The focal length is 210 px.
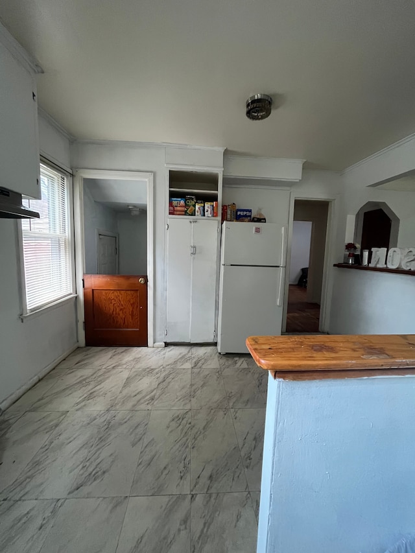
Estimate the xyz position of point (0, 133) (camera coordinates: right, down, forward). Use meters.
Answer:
(-1.21, -0.84, 1.25)

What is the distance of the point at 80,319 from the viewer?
262 cm

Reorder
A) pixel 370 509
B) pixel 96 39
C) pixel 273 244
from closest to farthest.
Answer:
pixel 370 509 < pixel 96 39 < pixel 273 244

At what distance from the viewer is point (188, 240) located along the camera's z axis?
2574 millimetres

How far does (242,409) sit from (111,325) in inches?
72.1

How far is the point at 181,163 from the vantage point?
2.50 meters

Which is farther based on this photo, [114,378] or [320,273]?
[320,273]

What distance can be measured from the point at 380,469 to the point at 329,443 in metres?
0.20

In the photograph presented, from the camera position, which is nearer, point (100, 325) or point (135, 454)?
point (135, 454)

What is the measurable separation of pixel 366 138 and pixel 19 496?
12.3 feet

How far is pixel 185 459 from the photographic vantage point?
4.19 ft

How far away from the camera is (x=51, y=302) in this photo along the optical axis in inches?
85.7

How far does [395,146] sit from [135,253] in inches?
125

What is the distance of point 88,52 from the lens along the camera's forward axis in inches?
52.1

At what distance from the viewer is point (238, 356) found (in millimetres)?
2604

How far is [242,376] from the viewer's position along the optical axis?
7.09 ft

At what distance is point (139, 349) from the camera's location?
2648 mm

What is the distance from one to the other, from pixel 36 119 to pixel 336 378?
2.34m

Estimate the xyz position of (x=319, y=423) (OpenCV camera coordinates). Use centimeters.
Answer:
(30, 40, 58)

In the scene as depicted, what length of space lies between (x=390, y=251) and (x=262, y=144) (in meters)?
1.74

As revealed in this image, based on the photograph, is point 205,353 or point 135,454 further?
point 205,353

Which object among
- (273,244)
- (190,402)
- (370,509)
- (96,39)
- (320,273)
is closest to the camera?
(370,509)

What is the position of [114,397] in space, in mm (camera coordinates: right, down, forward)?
(-786, 1019, 1798)
